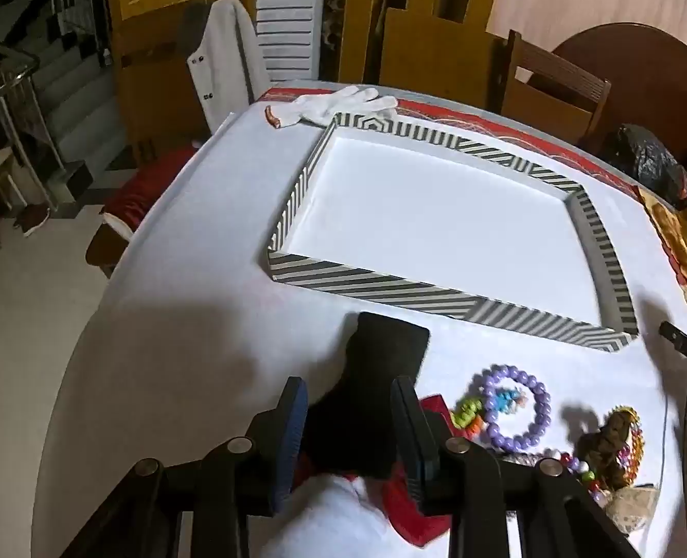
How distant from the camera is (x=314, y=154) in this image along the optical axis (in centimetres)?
28.3

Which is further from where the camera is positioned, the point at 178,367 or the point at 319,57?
the point at 319,57

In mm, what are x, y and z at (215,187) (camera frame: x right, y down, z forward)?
(-133, -97, 301)

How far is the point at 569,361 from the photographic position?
214mm

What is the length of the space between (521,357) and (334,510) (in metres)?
0.18

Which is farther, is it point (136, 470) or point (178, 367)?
point (178, 367)

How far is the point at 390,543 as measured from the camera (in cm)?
13.7

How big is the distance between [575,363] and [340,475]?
21.8 centimetres

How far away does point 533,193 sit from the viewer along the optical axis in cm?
34.0

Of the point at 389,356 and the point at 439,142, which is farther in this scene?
the point at 439,142

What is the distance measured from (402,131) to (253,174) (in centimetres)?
17.6

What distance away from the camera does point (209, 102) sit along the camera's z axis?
0.75m

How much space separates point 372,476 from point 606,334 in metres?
0.23

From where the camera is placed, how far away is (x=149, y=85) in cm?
68.8

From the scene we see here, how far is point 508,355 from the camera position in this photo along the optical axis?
0.21m

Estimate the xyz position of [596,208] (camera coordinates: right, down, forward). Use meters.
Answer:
(0.387, -0.119, 0.363)

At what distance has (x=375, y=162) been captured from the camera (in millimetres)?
335

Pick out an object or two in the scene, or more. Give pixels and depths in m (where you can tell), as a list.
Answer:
- green-and-orange trinket (468,415): 0.177 m
- white-covered desk (170,350): 0.198 m
- purple bead bracelet (520,407)
- shallow rectangular tray (375,283): 0.211 m
- black pouch (375,371): 0.166 m
